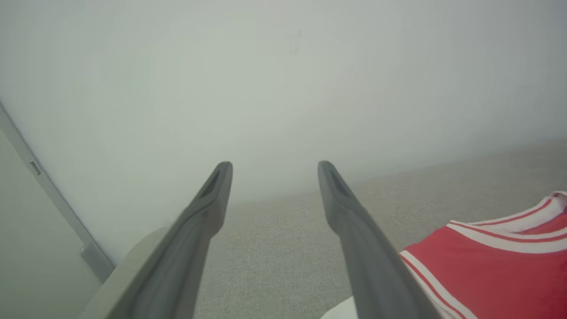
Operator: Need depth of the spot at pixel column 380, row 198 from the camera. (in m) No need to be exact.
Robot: That's 0.35m.
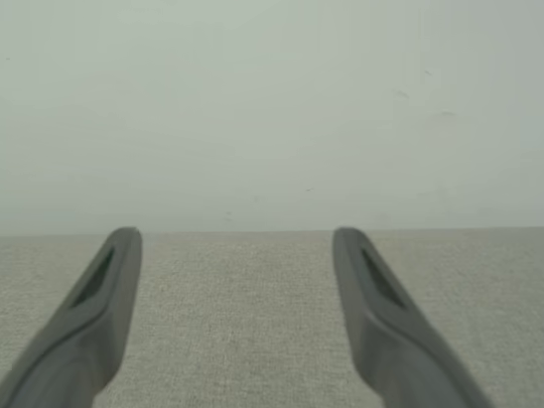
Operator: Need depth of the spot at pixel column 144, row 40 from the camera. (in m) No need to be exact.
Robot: That's 0.57m.
